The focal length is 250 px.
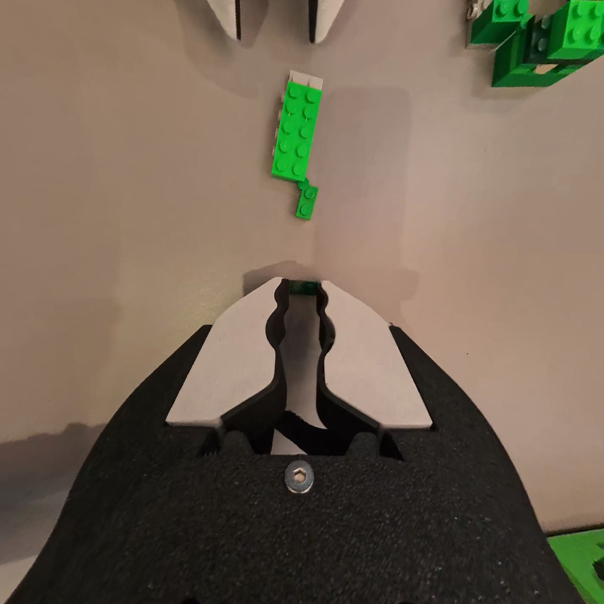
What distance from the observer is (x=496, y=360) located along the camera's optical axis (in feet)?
0.557

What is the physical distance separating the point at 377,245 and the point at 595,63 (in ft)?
0.472

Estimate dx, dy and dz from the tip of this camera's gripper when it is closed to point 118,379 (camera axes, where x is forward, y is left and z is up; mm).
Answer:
(7, 109, -56)

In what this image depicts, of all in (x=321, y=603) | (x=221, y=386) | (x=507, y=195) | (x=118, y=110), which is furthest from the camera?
(x=507, y=195)

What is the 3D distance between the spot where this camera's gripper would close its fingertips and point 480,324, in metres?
0.119

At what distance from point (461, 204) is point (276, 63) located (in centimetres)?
12.0

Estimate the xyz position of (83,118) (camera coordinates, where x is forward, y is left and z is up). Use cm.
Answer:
(11.9, 10.3, 8.6)

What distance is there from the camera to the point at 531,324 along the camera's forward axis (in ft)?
0.544

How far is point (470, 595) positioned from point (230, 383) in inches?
2.37

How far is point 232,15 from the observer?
3.91 inches

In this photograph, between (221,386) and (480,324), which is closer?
(221,386)

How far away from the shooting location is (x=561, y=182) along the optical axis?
0.146 meters

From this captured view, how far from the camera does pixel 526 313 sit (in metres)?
0.163

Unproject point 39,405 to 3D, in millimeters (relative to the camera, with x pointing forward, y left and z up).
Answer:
(150, 155, -61)

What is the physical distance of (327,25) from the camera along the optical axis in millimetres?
106

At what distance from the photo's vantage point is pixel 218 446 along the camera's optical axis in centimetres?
6.4

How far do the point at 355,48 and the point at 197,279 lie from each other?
0.456ft

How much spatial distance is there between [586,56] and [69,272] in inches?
10.48

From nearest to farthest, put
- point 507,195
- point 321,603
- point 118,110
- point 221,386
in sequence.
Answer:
point 321,603
point 221,386
point 118,110
point 507,195

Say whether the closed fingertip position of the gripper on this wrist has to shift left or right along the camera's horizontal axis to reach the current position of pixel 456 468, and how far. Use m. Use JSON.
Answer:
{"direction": "right", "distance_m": 0.033}

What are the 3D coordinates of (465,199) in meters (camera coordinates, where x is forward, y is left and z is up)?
(0.143, -0.092, 0.058)

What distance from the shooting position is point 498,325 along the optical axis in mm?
164

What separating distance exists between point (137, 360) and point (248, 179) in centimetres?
12.1

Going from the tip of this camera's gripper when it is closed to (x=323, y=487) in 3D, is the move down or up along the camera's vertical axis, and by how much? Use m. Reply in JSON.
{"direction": "down", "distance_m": 0.045}

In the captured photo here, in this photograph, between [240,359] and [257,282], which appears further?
[257,282]

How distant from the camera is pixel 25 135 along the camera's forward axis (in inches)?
4.67

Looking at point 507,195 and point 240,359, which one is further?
point 507,195
